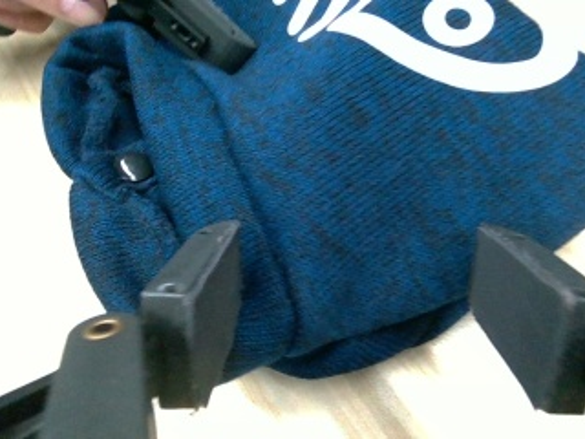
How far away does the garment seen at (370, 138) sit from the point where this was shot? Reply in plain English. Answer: Measured from the camera, the garment seen at (370, 138) is 123 mm away.
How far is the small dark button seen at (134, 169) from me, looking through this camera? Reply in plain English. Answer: The distance between the lens and the small dark button seen at (134, 169) is 138 mm.
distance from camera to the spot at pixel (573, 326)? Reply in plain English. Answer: The z-distance from the camera to the spot at pixel (573, 326) is 62 mm.
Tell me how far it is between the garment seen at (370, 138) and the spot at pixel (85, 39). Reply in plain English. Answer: Measured in 3D, the distance from the garment seen at (370, 138) to the spot at pixel (85, 39) is 117 mm.
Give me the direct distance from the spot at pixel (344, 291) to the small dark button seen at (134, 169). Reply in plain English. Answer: The small dark button seen at (134, 169) lies at a distance from the spot at pixel (344, 291) of about 82 mm.
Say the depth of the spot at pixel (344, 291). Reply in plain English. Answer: From the lens, the spot at pixel (344, 291) is about 120 mm away.
